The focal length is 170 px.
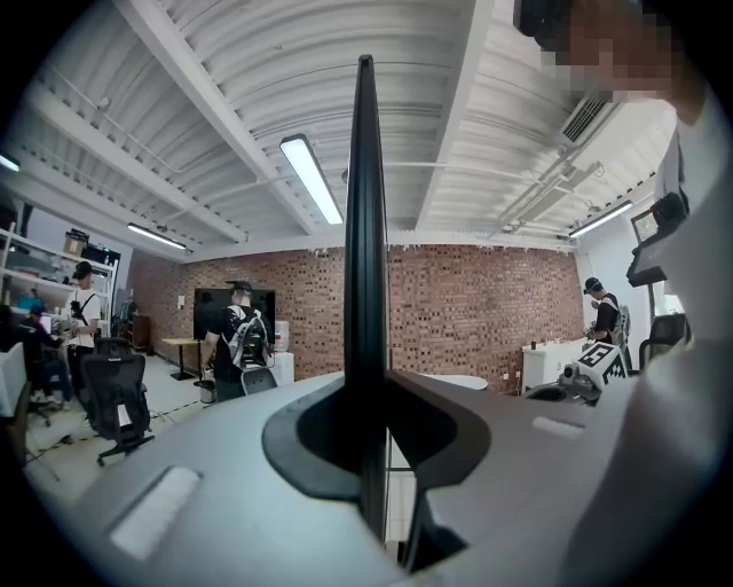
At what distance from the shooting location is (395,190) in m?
1.95

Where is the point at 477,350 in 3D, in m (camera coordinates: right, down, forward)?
(1.465, 0.866, 2.158)

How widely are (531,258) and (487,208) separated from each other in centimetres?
127.3

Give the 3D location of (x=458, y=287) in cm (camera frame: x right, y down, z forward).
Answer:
(122.3, -3.1, 233.2)

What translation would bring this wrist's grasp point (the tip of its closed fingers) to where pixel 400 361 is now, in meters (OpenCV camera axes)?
(0.352, 0.929, 2.107)

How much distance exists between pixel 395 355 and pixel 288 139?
8.238 feet

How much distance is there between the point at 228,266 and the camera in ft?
9.10

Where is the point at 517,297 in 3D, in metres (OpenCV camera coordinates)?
(2.222, 0.127, 2.218)

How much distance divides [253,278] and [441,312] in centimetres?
313.7

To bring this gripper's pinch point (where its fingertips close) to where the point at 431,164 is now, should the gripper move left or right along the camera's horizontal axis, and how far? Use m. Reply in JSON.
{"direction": "right", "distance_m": 0.508}

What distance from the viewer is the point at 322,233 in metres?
2.74

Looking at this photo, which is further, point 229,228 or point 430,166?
point 229,228

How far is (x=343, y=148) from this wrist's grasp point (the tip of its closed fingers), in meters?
1.85

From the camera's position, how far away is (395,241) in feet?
8.32

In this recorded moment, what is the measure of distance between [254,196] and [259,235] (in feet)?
3.66

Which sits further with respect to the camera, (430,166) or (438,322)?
(438,322)

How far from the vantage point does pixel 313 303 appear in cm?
252.9

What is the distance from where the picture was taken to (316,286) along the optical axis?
2574mm

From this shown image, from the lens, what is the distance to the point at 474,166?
1.49 m

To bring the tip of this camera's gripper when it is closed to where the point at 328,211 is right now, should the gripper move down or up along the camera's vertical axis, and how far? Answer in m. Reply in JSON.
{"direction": "up", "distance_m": 0.897}

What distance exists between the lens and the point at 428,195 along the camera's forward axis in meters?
1.78

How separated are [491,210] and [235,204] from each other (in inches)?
148.76

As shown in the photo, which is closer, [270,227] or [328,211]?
[328,211]

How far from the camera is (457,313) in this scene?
7.446 feet

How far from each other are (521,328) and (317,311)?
314.2 cm
